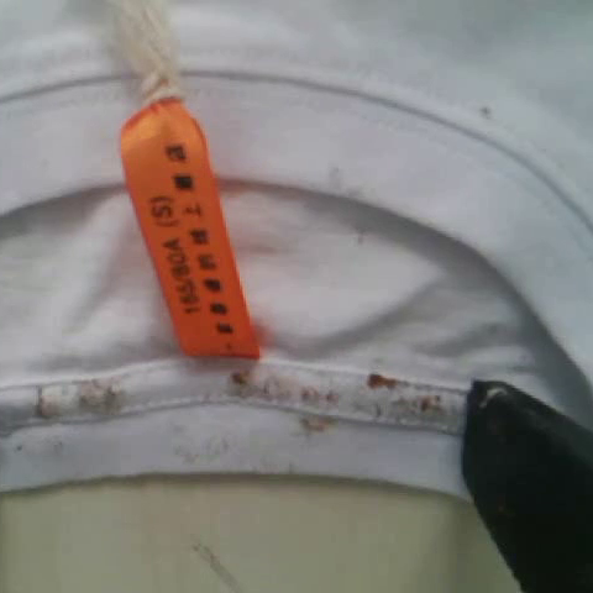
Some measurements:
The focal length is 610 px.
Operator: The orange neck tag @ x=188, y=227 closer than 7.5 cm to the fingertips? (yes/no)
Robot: Yes
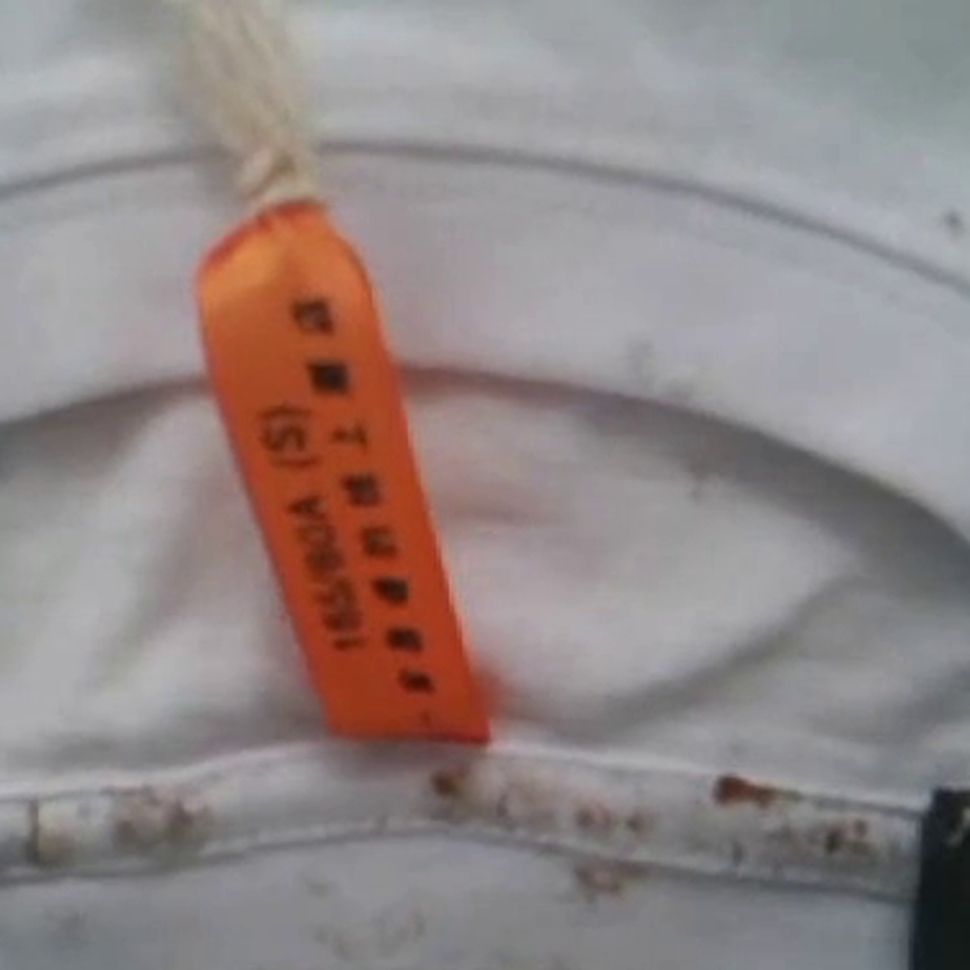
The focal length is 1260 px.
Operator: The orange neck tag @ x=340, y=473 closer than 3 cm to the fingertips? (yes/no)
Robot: No
